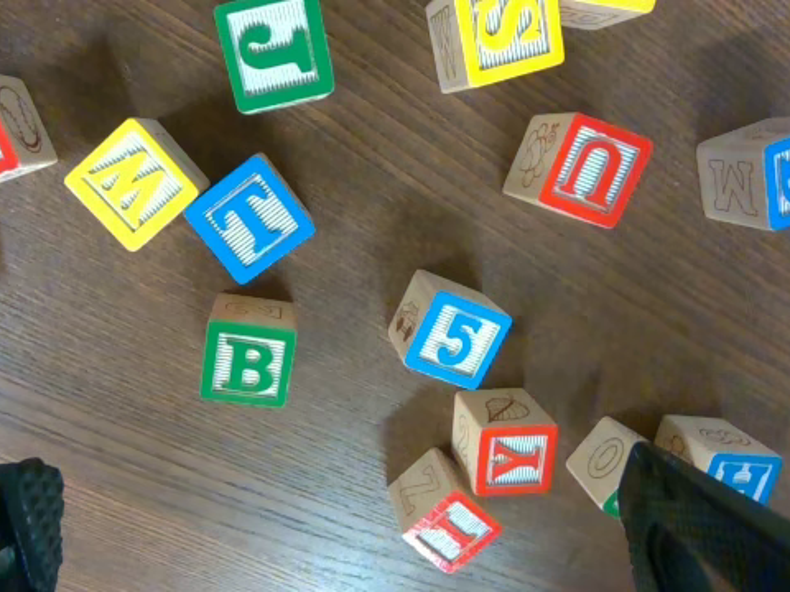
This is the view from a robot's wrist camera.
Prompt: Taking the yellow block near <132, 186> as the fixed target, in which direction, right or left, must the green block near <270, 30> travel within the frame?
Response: left

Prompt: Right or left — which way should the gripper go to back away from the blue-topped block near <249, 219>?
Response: right

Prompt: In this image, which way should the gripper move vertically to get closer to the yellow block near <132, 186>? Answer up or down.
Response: up

